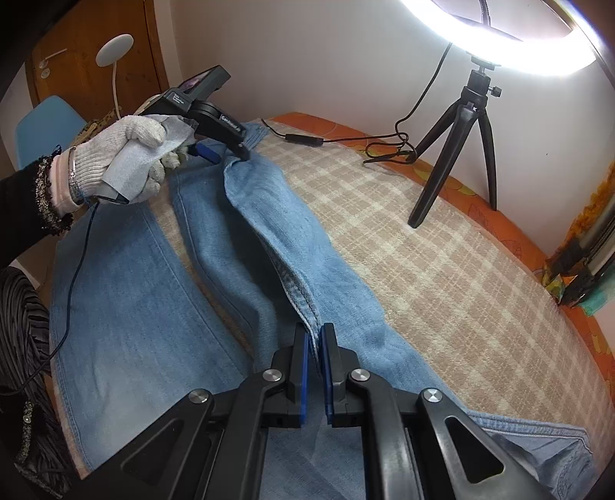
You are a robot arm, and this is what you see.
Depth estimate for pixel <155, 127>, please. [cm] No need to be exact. Depth: 17 cm.
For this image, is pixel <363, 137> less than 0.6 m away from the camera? Yes
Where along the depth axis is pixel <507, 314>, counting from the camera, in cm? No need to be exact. Maybe 18 cm.
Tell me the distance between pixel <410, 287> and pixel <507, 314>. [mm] Estimated: 119 mm.
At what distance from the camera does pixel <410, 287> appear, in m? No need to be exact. Its depth is about 0.20 m.
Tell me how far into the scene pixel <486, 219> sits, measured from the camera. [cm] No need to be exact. Around 25 cm.
